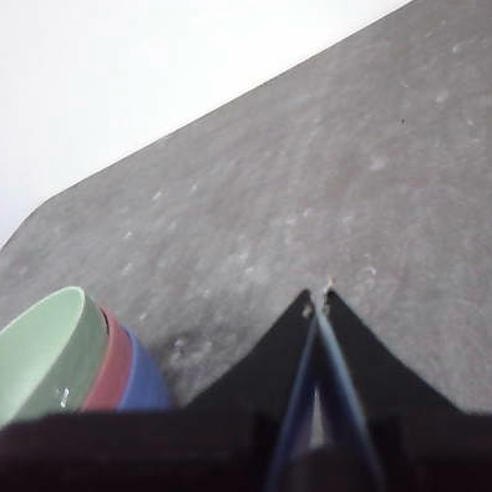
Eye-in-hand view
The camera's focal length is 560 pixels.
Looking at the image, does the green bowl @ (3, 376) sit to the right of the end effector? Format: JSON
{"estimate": false}
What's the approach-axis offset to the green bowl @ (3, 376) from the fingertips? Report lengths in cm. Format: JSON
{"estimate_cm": 20.8}
